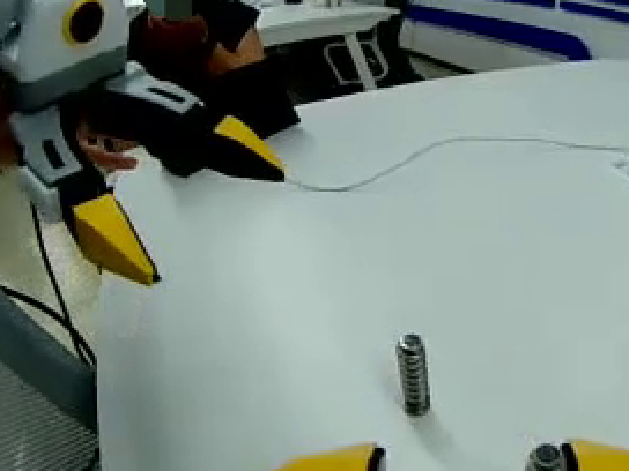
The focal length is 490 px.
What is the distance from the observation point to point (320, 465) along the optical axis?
3.76 inches

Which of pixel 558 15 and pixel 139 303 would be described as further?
pixel 558 15

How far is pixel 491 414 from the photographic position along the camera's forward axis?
10.37 inches

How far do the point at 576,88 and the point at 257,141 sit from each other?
30.19 inches

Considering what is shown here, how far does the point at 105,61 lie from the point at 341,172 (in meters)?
0.368

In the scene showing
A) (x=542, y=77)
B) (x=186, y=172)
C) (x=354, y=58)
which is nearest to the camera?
(x=186, y=172)

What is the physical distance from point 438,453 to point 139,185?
1.787ft

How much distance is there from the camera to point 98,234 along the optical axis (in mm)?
199

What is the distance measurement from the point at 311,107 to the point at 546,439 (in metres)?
0.707

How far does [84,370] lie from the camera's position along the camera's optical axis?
1.165ft

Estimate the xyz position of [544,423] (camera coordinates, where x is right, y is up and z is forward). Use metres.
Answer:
(0.128, -0.114, 0.247)

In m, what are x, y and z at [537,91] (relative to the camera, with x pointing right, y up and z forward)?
(0.394, 0.267, 0.788)

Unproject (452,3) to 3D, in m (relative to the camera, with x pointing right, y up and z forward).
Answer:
(1.044, 1.951, 3.629)

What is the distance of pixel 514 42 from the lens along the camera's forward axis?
3.039m

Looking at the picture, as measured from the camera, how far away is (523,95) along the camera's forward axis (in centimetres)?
77.5

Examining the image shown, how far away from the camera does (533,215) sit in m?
0.438

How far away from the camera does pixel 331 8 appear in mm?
2453

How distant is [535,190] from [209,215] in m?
0.359

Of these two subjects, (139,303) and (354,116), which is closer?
(139,303)

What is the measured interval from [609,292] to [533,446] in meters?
0.161

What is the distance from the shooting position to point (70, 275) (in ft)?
6.574

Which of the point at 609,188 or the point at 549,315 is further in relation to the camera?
the point at 609,188

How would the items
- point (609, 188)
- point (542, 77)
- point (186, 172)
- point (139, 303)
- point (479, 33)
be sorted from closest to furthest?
1. point (139, 303)
2. point (609, 188)
3. point (186, 172)
4. point (542, 77)
5. point (479, 33)
